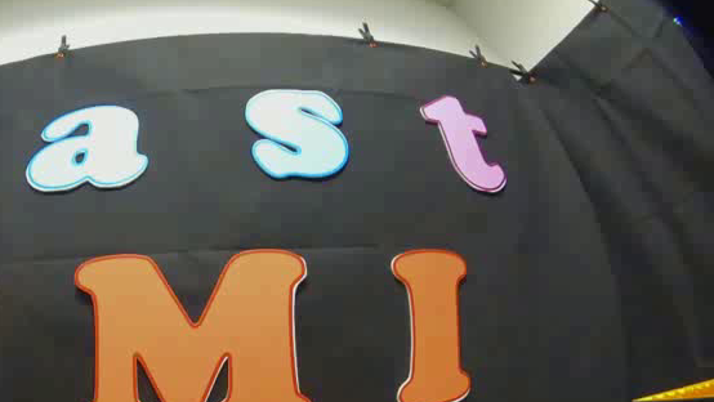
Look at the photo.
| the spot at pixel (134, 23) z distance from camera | 793 millimeters |
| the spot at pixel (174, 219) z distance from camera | 557 millimeters |
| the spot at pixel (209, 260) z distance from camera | 549 millimeters |
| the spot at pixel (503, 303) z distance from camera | 760 millimeters |
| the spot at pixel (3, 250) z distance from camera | 425 millimeters |
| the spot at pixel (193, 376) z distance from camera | 471 millimeters |
